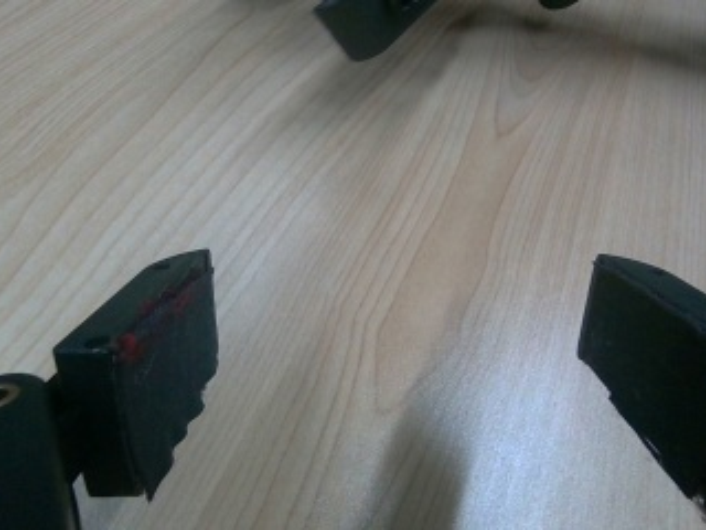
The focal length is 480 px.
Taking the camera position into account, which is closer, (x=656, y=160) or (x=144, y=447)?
(x=144, y=447)

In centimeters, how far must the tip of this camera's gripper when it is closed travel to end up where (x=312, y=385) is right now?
3.7

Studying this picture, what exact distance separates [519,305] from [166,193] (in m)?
0.121

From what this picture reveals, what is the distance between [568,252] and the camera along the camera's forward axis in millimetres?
168

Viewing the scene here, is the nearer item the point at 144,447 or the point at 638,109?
the point at 144,447

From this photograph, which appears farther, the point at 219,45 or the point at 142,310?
the point at 219,45

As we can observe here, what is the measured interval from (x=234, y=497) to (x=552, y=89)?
21.4 cm

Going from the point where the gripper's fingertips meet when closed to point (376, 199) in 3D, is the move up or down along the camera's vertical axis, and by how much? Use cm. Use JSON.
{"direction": "up", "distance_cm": 3.1}

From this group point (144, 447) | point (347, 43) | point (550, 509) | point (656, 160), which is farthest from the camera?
point (656, 160)

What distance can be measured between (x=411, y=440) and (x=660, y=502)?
6.7 centimetres

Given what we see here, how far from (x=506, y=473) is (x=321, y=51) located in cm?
18.4

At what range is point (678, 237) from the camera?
0.179 m

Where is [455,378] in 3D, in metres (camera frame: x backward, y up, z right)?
(-0.136, -0.032, 0.029)

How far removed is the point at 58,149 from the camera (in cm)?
16.4

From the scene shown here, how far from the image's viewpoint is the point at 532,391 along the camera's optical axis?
137 millimetres

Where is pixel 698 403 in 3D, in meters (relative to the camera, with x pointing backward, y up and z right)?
(-0.070, -0.020, 0.051)

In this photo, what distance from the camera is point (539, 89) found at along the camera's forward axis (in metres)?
0.222

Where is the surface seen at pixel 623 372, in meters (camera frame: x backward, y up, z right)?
(-0.086, -0.019, 0.049)

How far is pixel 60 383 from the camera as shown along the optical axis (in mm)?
63

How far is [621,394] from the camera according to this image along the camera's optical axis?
8.6 cm

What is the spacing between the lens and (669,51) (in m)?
0.258

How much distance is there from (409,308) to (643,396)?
2.92 inches

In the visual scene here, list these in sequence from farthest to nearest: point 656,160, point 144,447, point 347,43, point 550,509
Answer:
1. point 656,160
2. point 347,43
3. point 550,509
4. point 144,447

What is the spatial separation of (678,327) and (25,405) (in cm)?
9.2

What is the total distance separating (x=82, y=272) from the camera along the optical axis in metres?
0.139

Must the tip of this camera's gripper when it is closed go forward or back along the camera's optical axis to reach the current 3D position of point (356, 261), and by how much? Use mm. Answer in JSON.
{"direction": "forward", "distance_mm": 41}

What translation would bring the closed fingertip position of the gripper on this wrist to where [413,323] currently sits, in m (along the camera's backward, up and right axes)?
(-0.031, -0.010, 0.008)
